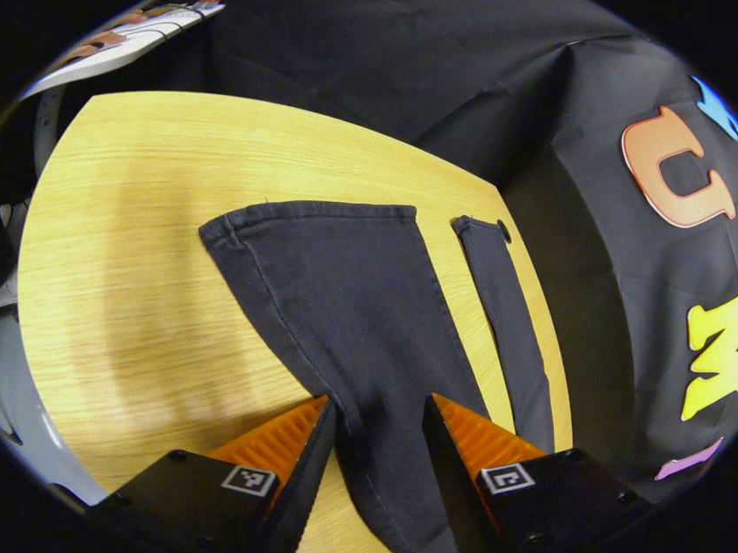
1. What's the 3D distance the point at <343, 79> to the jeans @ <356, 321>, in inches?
About 23.1 in apart.
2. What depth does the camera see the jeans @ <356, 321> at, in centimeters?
It's roughly 16.7 cm from the lens.
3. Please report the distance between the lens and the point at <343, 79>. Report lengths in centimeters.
The camera is 45.6 cm from the point at <343, 79>.
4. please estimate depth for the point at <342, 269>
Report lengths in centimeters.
It's roughly 17.4 cm from the lens.
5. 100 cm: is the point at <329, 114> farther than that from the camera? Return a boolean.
False
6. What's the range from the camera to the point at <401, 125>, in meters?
Estimated at 0.566 m.
